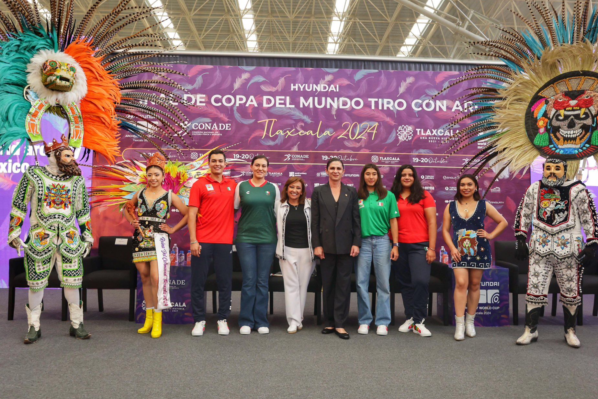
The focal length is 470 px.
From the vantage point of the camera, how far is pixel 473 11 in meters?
8.93

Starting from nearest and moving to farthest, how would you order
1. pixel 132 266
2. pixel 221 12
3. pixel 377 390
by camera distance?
pixel 377 390 → pixel 132 266 → pixel 221 12

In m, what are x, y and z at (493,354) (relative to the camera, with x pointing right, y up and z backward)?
(1.36, -1.08, -3.24)

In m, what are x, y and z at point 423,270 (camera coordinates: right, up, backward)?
(1.03, -0.58, -3.83)

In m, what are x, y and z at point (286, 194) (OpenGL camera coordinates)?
(-0.10, 0.05, -3.91)

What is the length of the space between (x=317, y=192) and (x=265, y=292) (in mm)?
935

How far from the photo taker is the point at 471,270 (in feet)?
12.4

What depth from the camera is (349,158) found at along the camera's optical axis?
579 centimetres

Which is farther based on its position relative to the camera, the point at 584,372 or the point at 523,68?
the point at 523,68

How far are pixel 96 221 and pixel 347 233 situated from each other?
3397mm

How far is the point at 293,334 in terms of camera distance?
3.86 metres

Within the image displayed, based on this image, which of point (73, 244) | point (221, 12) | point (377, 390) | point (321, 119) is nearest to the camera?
point (377, 390)

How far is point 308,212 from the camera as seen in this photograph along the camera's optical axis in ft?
12.8

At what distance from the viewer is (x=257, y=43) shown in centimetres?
1411

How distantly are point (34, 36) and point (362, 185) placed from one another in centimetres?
279

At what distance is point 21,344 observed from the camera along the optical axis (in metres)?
3.47

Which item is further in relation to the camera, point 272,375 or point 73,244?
point 73,244

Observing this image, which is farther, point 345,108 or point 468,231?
point 345,108

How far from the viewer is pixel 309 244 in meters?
3.87

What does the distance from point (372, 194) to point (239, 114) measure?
2539 mm

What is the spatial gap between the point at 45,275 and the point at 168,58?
3521 millimetres

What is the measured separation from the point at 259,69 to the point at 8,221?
12.2 ft

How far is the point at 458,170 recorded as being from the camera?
230 inches
